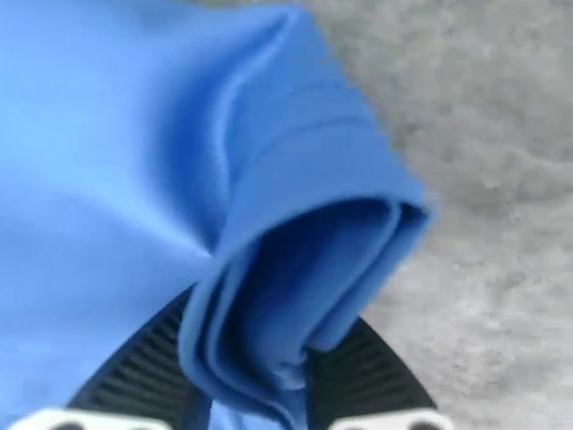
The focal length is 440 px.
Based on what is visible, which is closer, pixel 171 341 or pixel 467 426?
pixel 171 341

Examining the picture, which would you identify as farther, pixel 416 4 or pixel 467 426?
pixel 467 426

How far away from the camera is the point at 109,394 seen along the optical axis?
8.3 centimetres

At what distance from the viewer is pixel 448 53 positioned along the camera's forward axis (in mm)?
87

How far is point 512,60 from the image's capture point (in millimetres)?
86

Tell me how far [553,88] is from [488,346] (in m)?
0.08

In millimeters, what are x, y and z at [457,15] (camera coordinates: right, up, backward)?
(32, 38, -82)

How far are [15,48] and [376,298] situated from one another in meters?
0.11

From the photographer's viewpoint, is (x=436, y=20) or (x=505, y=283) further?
(x=505, y=283)

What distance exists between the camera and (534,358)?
0.14 metres

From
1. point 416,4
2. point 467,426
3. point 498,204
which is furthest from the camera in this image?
point 467,426

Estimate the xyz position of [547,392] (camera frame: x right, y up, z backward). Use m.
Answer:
(0.089, -0.061, -0.148)

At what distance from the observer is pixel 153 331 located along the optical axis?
0.332 feet

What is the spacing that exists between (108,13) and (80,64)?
0.01m

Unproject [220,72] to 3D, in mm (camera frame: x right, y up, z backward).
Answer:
(-13, 29, -88)

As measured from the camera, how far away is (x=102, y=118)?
95 mm

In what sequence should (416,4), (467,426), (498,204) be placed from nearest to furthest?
(416,4), (498,204), (467,426)

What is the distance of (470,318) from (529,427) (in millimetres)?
68

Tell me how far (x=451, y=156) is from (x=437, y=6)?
0.03 m

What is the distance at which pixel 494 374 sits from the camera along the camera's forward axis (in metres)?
0.14

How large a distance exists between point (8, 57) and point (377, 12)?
0.242 feet

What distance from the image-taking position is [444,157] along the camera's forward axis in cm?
10.0

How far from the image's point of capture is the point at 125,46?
8.5cm
